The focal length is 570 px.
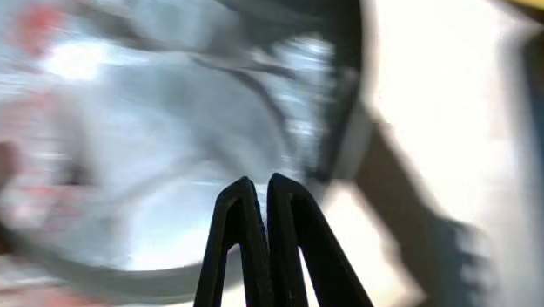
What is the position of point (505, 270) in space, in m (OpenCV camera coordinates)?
(0.405, 0.207, 1.015)

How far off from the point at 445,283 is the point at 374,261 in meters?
0.164

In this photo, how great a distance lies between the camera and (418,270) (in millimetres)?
891

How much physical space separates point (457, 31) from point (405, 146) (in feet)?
0.653

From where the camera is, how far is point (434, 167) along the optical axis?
0.915 meters

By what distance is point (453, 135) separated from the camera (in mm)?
938

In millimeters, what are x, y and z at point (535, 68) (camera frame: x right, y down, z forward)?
(406, -128, 944)

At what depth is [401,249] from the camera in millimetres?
871

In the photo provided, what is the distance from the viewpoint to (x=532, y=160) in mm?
1040

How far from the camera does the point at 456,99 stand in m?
0.935

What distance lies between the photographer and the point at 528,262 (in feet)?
3.451

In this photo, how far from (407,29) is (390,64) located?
6.0 cm

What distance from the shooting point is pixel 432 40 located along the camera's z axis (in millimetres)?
890
